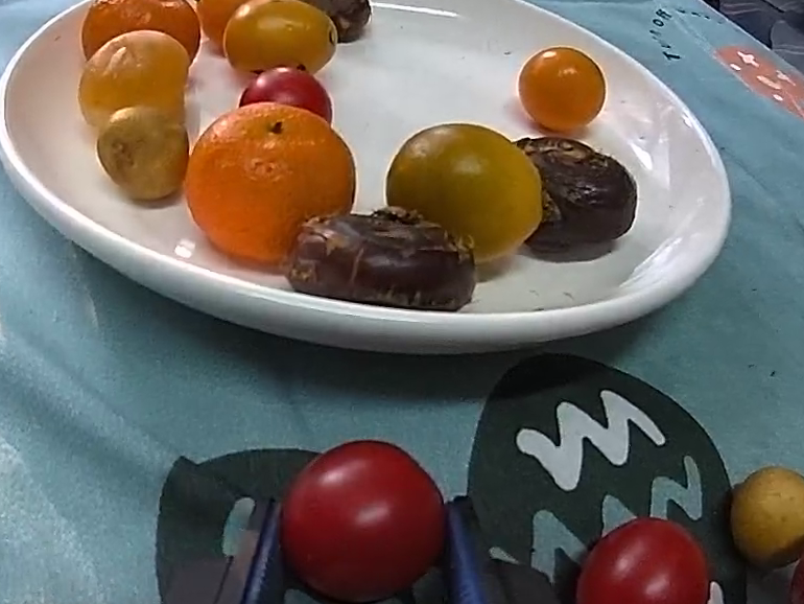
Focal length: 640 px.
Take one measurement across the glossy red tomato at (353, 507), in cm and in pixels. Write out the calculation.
Real size ≈ 3.0 cm
Opposite edges: (326, 451), (397, 594)
Apparent size = √((397 − 326)² + (594 − 451)²) = 160 px
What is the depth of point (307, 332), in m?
0.131
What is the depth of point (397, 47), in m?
0.278
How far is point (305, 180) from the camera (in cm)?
15.3
